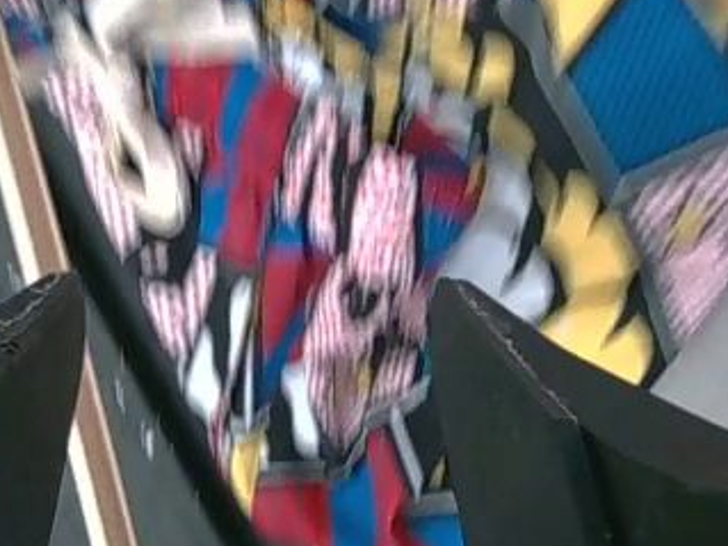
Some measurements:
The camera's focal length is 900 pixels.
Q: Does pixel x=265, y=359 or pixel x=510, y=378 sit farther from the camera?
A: pixel x=265, y=359
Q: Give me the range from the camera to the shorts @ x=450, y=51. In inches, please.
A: about 12.3 inches
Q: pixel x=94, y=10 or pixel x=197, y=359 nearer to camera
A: pixel x=94, y=10
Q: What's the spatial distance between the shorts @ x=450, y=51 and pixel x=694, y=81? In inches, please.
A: about 3.1 inches
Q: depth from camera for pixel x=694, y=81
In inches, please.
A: about 11.3 inches
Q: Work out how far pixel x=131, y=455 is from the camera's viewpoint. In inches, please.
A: about 15.5 inches
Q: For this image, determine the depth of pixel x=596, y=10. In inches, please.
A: about 11.4 inches
